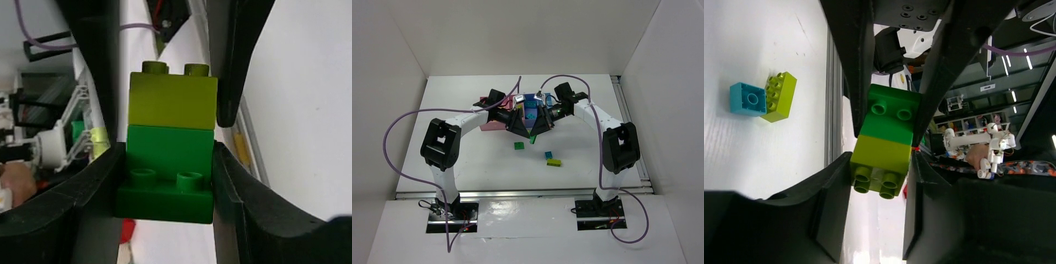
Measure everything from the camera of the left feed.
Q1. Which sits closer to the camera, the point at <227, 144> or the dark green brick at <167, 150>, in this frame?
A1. The dark green brick at <167, 150>

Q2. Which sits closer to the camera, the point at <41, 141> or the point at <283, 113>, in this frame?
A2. The point at <283, 113>

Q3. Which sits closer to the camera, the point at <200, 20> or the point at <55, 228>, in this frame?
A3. The point at <55, 228>

